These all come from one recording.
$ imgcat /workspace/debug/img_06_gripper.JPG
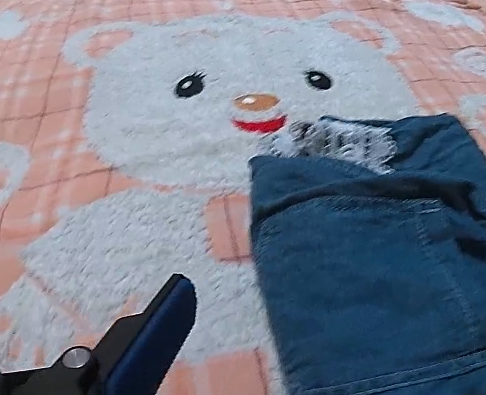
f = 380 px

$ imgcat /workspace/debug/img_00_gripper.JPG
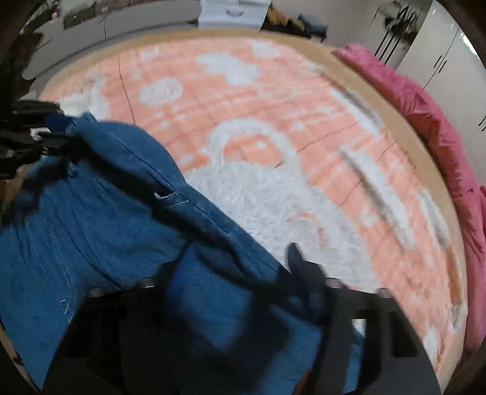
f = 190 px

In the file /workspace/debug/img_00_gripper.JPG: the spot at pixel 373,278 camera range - 15.3 centimeters.
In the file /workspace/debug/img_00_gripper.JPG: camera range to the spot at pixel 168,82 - 22.0 centimeters.
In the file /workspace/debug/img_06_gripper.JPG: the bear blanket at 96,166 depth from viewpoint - 25.1 centimeters.
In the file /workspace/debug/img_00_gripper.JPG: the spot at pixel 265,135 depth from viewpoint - 20.4 centimeters.
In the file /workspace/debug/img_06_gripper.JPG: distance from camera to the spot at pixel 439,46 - 39.6 centimeters.
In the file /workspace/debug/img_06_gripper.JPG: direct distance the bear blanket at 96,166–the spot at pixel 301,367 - 18.4 centimeters.
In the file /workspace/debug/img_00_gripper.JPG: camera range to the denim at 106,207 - 11.6 centimeters.
